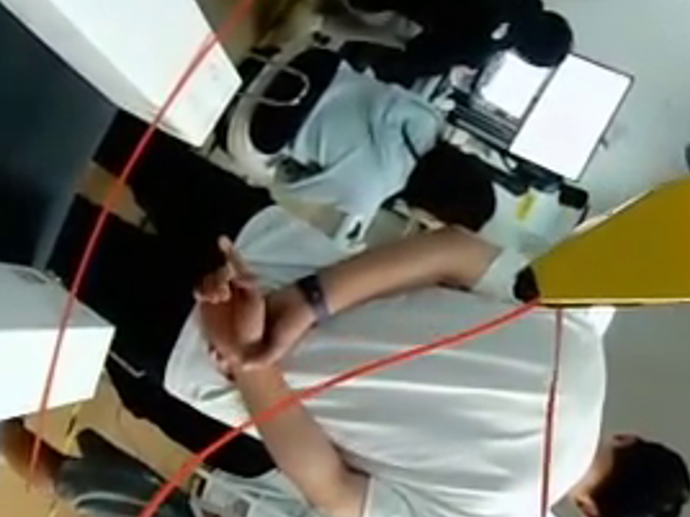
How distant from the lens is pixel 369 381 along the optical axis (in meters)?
0.752

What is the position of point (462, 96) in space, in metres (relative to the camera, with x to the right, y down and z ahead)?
(0.516, -0.772, 2.461)

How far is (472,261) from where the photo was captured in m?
0.818

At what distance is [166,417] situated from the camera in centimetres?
131.3

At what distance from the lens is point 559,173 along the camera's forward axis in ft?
7.372

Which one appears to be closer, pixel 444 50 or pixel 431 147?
pixel 431 147

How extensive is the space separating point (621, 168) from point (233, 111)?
4151 millimetres

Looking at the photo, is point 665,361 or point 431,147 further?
point 665,361

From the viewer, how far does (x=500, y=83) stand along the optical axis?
7.767 feet

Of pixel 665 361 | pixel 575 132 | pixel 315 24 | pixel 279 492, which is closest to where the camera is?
pixel 315 24

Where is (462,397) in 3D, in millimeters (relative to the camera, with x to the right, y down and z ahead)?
(158, 192, 722)

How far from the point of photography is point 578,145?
2244 millimetres

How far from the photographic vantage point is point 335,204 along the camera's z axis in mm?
1335

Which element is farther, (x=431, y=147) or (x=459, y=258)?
(x=431, y=147)

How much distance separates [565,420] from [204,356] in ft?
1.770

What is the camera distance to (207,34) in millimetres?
333

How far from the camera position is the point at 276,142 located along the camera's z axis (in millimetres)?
1289

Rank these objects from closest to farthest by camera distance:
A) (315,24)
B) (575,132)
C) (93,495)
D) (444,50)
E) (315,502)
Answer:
(315,502)
(93,495)
(444,50)
(315,24)
(575,132)

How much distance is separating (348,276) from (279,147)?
60.5cm

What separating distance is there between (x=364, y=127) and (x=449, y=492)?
0.829 meters

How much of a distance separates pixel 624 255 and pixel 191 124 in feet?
1.135

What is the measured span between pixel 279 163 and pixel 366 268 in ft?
2.222

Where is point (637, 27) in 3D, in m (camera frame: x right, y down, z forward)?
(1.636, -1.471, 2.737)
